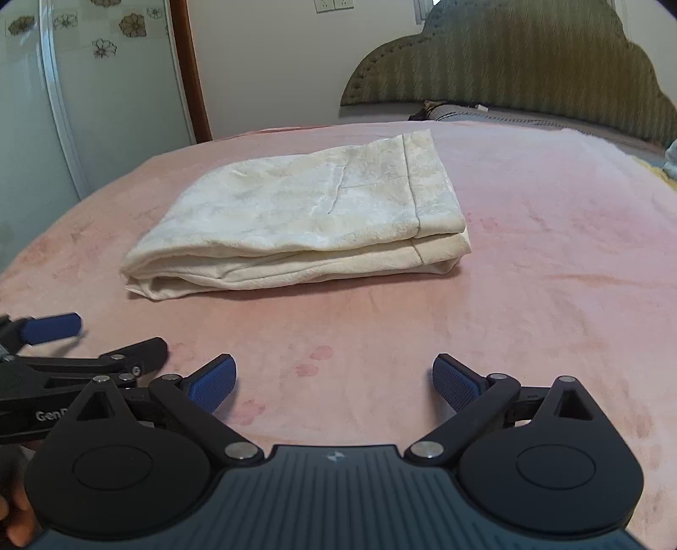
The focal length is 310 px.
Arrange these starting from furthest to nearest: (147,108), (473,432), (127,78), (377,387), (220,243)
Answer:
(147,108) > (127,78) > (220,243) > (377,387) > (473,432)

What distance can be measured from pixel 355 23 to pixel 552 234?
4.886 feet

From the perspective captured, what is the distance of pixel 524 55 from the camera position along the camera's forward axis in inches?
41.37

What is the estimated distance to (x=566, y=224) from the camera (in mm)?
283

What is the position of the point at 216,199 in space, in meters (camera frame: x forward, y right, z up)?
(0.288, -0.121, 0.085)

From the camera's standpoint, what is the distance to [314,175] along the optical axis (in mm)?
309

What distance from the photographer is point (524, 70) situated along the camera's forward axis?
1104 millimetres

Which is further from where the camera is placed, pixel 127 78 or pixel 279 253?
pixel 127 78

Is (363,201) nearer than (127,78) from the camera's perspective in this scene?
Yes

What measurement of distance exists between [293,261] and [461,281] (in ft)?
0.401

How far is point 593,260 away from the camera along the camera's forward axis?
232 mm

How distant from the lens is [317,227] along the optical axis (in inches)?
8.77

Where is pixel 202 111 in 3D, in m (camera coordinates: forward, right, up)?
(1.447, -0.759, 0.969)

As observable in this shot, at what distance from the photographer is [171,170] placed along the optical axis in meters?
0.635

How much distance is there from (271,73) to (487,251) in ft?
5.215

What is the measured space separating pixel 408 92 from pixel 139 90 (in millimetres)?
1258

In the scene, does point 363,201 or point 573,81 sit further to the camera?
point 573,81

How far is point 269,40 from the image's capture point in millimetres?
1222

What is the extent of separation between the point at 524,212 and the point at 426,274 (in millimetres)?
174

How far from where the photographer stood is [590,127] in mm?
1166

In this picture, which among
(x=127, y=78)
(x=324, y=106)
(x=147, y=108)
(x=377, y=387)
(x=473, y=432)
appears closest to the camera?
(x=473, y=432)

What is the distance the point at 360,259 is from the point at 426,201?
71mm

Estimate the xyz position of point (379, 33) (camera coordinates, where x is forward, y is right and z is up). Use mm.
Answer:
(1157, 183, 1203)
